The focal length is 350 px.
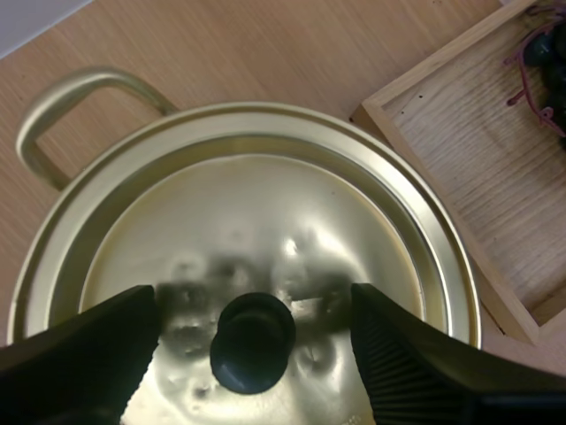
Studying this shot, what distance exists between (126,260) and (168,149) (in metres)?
0.05

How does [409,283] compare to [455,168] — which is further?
[455,168]

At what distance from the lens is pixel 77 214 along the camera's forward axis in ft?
0.41

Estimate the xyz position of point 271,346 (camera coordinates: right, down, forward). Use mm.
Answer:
(-5, 40, 102)

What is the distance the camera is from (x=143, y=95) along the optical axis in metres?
0.13

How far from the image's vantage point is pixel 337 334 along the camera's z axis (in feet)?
0.42

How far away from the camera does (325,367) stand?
126mm

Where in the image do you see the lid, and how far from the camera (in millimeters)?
(266, 213), 134 millimeters

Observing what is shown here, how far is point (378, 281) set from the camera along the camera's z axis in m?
0.13

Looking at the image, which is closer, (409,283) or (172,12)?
(409,283)

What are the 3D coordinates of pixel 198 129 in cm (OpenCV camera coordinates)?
(-3.4, -3.1, 13.0)

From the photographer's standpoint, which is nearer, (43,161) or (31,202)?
(43,161)

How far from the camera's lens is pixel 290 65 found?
0.21 meters

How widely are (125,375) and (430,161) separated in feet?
0.60

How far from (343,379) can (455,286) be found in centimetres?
5.6

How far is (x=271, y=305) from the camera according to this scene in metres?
0.12

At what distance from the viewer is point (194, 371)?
125 mm

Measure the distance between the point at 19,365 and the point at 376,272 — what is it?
10.9 centimetres
